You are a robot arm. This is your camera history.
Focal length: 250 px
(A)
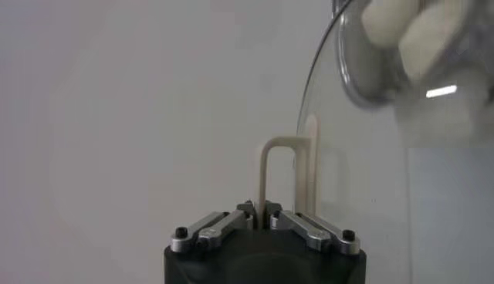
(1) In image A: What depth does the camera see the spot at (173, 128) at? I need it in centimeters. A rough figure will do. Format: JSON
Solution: {"result_cm": 55}
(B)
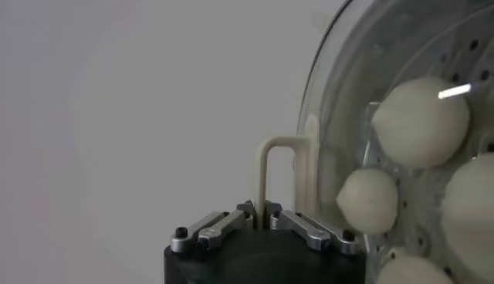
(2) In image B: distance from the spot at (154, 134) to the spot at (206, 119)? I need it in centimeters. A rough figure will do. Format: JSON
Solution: {"result_cm": 11}
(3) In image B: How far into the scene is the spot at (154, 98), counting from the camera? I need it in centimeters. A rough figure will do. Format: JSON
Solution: {"result_cm": 53}
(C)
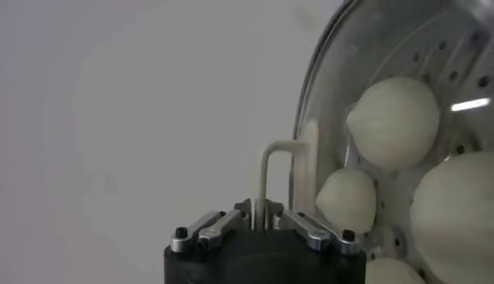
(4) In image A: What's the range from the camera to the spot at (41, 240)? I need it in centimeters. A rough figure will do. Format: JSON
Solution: {"result_cm": 53}
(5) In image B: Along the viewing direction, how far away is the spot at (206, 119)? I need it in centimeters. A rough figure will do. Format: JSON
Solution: {"result_cm": 54}
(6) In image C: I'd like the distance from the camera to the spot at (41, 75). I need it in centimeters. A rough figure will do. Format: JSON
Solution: {"result_cm": 50}
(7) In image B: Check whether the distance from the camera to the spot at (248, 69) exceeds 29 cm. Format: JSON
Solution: {"result": true}
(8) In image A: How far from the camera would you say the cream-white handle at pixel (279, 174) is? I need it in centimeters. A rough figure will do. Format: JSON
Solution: {"result_cm": 55}
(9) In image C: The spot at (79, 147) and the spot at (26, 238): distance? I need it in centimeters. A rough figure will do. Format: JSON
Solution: {"result_cm": 19}
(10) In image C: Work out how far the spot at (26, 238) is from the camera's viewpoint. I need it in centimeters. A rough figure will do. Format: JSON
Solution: {"result_cm": 48}
